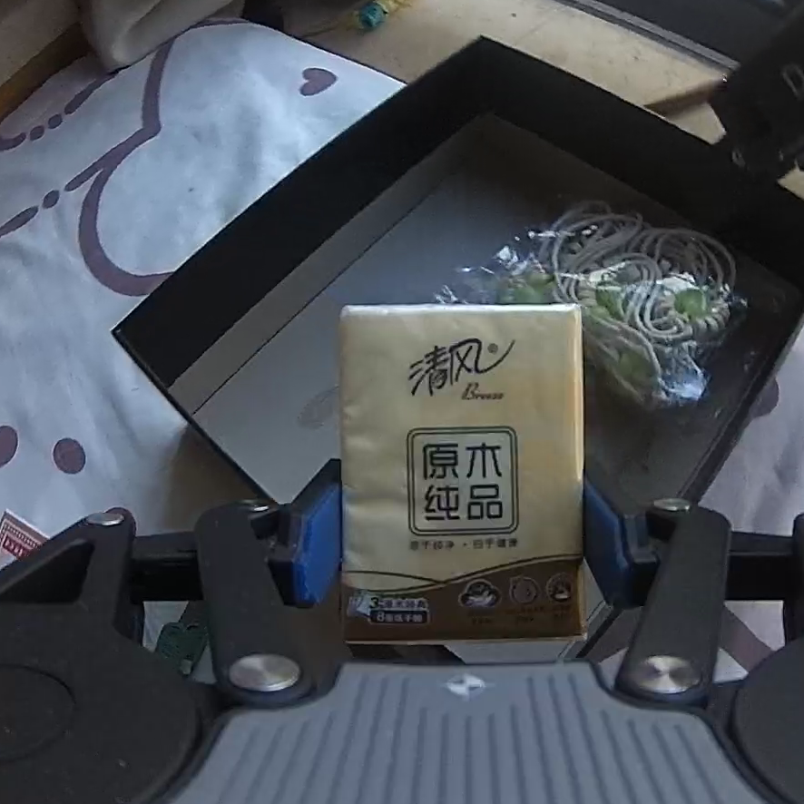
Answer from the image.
the tan packet near (457, 403) width: 4.9 cm
real length of the tan packet near (457, 403): 7.0 cm
